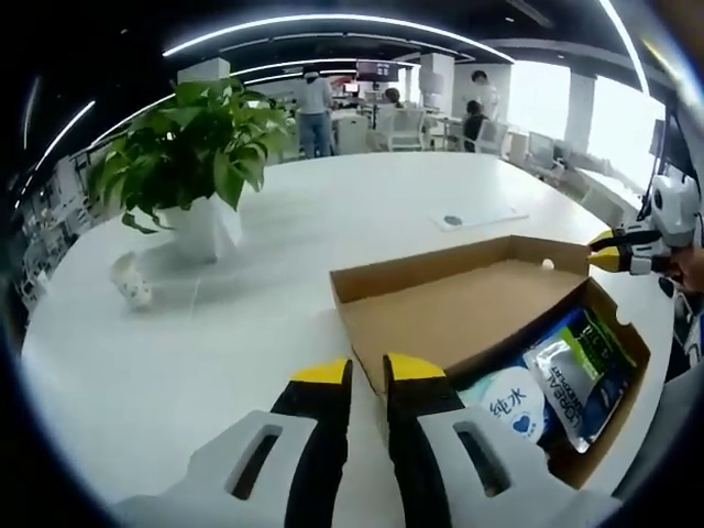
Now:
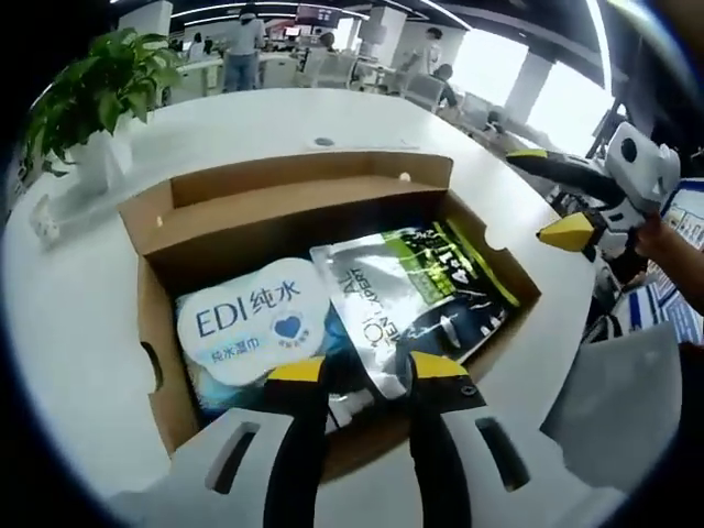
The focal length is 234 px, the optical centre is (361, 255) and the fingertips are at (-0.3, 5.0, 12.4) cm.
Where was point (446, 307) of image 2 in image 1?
[601, 381]
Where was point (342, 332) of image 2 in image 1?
[551, 416]
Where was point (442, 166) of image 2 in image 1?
[580, 254]
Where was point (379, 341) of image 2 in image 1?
[573, 417]
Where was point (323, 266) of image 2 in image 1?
[535, 370]
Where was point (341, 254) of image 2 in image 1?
[542, 357]
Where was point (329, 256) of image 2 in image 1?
[536, 361]
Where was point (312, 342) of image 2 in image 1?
[538, 430]
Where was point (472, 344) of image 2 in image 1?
[614, 403]
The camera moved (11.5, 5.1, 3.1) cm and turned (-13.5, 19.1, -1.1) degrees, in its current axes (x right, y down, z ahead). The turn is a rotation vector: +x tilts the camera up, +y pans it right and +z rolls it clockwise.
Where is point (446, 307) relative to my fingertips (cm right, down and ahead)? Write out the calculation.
In image 1: (601, 381)
Lens distortion: too large to triangulate
Depth by eye ≈ 16.4 cm
Right of the camera ≈ 6.3 cm
Down from the camera ≈ 3.9 cm
Offset = (right, down, depth) − fingertips = (6.3, 3.9, 16.4) − (-0.3, 5.0, 12.4) = (6.6, -1.1, 4.0) cm
Between the fingers? no
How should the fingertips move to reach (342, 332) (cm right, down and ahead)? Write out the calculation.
In image 1: (551, 416)
Lens distortion: too large to triangulate
Depth by eye ≈ 14.7 cm
Right of the camera ≈ -1.3 cm
Down from the camera ≈ 5.1 cm
Offset = (right, down, depth) − fingertips = (-1.3, 5.1, 14.7) − (-0.3, 5.0, 12.4) = (-1.0, 0.1, 2.3) cm
Between the fingers? no
